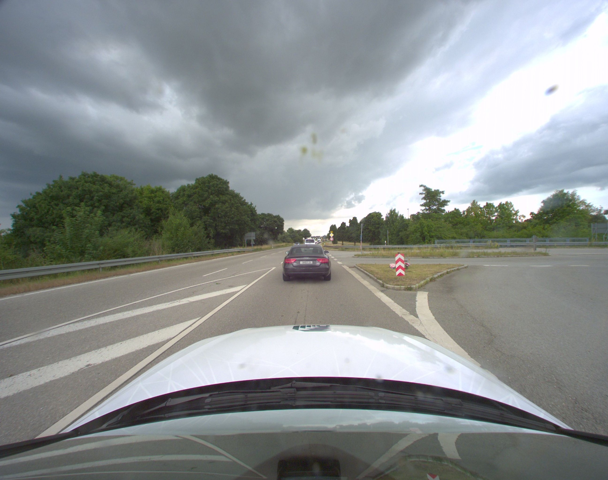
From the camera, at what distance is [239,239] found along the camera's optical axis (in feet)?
140

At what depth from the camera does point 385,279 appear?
7.75 metres

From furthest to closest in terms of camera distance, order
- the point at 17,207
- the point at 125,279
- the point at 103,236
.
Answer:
the point at 17,207, the point at 103,236, the point at 125,279

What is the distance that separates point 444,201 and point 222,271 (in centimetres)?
3529

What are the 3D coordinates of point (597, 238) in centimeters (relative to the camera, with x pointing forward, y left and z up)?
(2924, -3721, 2)

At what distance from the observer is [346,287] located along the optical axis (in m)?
7.29

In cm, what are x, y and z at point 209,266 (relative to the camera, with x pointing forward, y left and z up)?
(1448, 629, -176)

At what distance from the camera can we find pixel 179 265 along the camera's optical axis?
15.2 m

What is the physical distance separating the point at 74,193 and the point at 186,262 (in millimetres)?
17440

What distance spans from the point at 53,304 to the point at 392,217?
53814mm

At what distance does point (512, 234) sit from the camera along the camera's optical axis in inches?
1371

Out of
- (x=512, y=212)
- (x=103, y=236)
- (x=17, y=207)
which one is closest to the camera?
(x=103, y=236)

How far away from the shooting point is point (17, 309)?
536 centimetres

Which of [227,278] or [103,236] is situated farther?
[103,236]

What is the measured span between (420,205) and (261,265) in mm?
31925

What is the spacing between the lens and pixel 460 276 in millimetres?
9127

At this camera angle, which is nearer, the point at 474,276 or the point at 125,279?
the point at 474,276

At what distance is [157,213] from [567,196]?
64.3m

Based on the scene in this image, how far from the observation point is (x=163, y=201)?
120 feet

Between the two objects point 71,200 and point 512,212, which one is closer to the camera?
point 71,200

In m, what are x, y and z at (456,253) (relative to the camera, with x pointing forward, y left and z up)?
(20.16, -13.09, -1.25)

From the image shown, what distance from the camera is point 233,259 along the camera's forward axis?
19662 mm

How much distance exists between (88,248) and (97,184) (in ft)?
65.6
